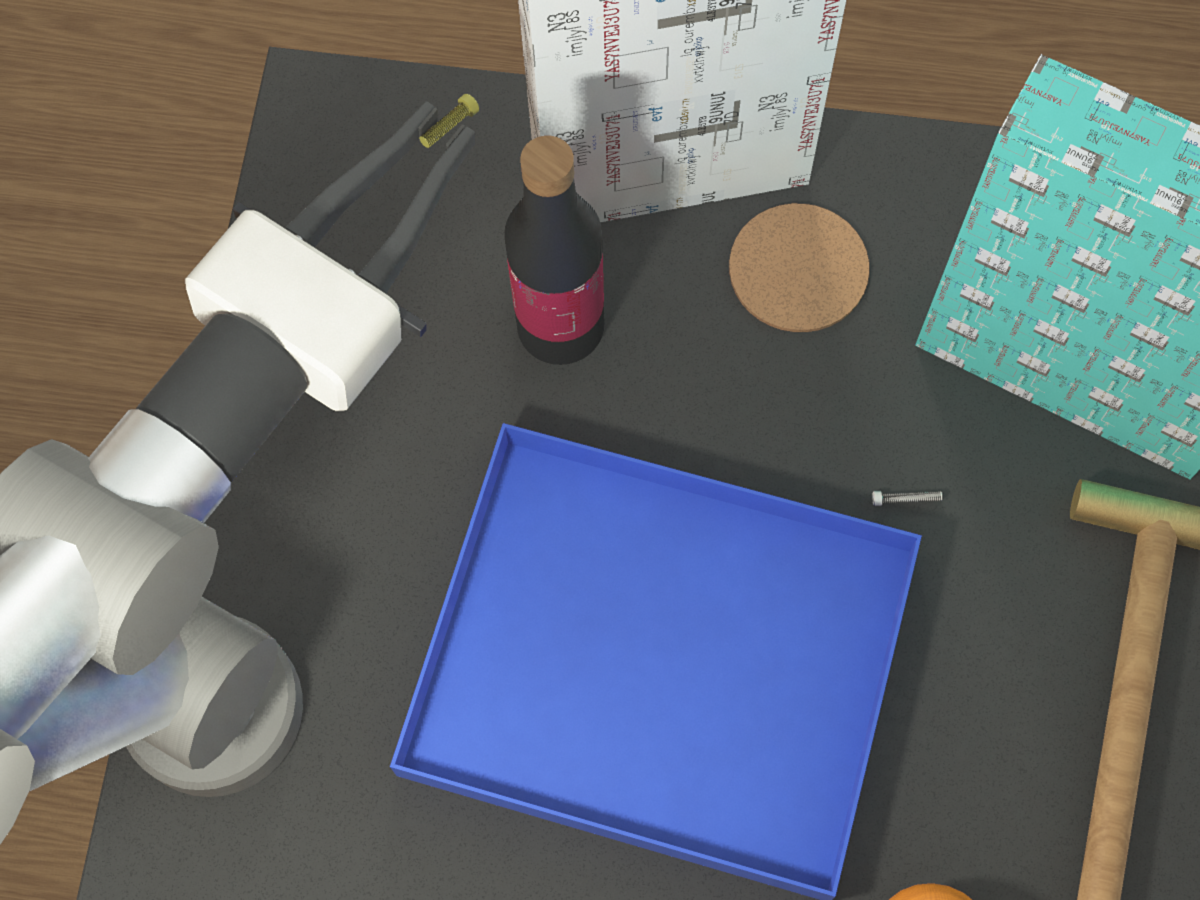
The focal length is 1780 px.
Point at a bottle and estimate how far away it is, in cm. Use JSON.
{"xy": [555, 258], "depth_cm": 107.1}
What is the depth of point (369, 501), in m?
1.182
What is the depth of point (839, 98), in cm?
203.9
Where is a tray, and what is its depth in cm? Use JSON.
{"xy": [661, 661], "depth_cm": 114.0}
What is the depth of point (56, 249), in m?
1.987
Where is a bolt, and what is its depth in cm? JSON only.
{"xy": [904, 497], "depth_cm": 117.1}
